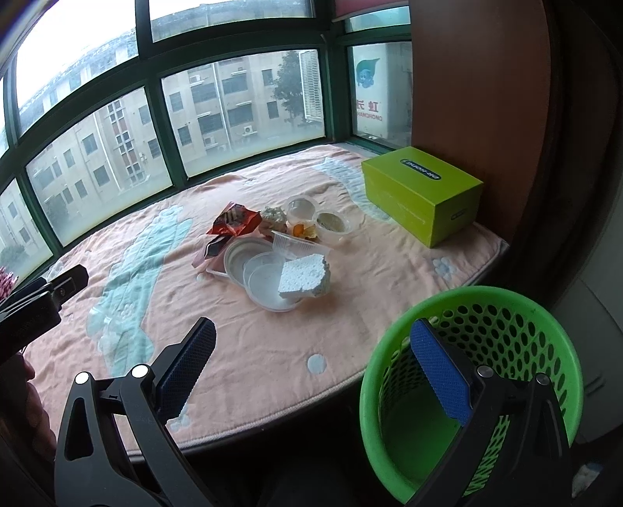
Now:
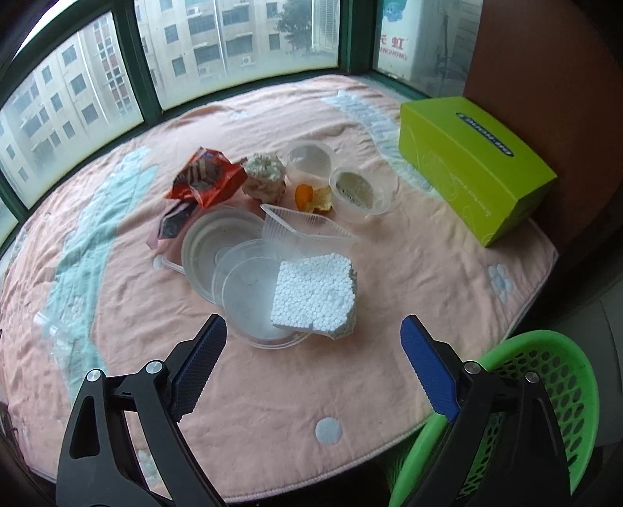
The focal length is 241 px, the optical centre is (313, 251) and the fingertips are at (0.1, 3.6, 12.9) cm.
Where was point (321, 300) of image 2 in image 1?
[307, 276]
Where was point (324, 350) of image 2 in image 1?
[312, 313]
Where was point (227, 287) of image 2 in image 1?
[251, 280]
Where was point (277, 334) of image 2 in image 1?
[283, 305]
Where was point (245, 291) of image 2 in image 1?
[263, 281]
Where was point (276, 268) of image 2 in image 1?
[281, 267]
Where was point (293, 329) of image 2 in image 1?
[292, 296]
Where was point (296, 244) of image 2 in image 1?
[292, 250]
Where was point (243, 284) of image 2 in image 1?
[261, 278]
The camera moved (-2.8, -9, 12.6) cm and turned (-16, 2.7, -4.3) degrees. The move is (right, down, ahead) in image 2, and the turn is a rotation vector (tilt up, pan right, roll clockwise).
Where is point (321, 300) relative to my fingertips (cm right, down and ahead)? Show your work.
In image 1: (307, 276)
Lens distortion: small
Without the rotation = (307, 276) rotated by (16, -2.7, 4.3) degrees = (296, 207)
Disparity in y = 207 − 300 = -93 px
Pixels from centre = 207 − 251 = -44 px
Depth = (focal length × move down − pixels from centre × move ahead) / disparity = (241 × (-9) − (-44) × 12.6) / (-93) = (-2169 − (-554.4)) / (-93) = -1614.6 / (-93) = 17.4 cm
Right of the camera = (x − centre x) × depth / focal length = (321 − 313) × 17.4 / 241 = 0.6 cm
Down from the camera = (y − centre y) × depth / focal length = (300 − 251) × 17.4 / 241 = 3.5 cm
From the fingertips = (right, down, depth) − fingertips = (0.6, 3.5, 17.4) − (0.1, 3.6, 12.9) = (0.5, -0.1, 4.5) cm
Is that point where the fingertips would close? no
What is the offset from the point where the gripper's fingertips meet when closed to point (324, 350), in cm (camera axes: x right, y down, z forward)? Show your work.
In image 1: (312, 313)
Lens distortion: small
Without the rotation = (312, 313) rotated by (16, -2.7, 4.3) degrees = (299, 244)
Disparity in y = 244 − 350 = -106 px
Pixels from centre = 244 − 251 = -7 px
Depth = (focal length × move down − pixels from centre × move ahead) / disparity = (241 × (-9) − (-7) × 12.6) / (-106) = (-2169 − (-88.2)) / (-106) = -2080.8 / (-106) = 19.6 cm
Right of the camera ≈ 1.0 cm
Down from the camera ≈ 8.5 cm
From the fingertips = (right, down, depth) − fingertips = (1.0, 8.5, 19.6) − (0.1, 3.6, 12.9) = (0.9, 4.9, 6.7) cm
Is that point where the fingertips would close? no
